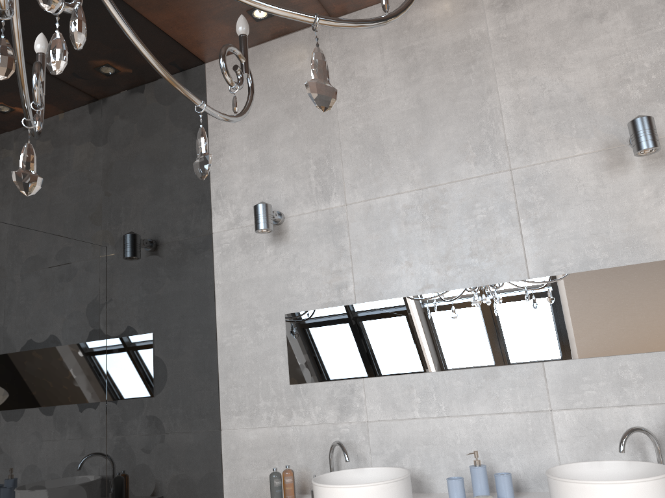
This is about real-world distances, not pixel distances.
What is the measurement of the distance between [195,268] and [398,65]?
5.19 feet

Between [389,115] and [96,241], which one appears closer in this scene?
[96,241]

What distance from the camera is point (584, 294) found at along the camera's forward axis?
2.56m

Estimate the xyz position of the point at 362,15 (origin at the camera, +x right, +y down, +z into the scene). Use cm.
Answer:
(17, -133, 328)

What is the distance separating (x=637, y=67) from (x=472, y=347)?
1.49 metres

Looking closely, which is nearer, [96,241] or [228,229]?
[96,241]

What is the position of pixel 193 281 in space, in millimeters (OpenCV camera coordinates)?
(-768, 178, 3191)

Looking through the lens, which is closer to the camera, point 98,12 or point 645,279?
point 645,279

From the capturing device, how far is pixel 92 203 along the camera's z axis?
8.52 feet

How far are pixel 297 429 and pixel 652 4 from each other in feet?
8.80

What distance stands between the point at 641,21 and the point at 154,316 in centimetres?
270

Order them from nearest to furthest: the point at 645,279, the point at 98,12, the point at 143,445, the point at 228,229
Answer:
the point at 645,279, the point at 143,445, the point at 98,12, the point at 228,229

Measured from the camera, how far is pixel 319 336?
3.04 meters

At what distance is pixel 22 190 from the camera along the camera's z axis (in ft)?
4.17

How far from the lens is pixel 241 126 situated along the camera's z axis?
11.4ft

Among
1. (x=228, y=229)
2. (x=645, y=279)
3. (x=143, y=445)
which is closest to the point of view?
(x=645, y=279)

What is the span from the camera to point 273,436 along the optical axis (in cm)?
305

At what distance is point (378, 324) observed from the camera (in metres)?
2.91

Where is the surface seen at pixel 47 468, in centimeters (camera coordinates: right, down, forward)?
(-107, 82, 216)

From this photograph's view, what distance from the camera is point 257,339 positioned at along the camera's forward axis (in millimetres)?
3190

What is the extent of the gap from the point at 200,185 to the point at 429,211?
138 centimetres

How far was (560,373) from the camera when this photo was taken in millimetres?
2548

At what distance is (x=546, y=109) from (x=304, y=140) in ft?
4.27
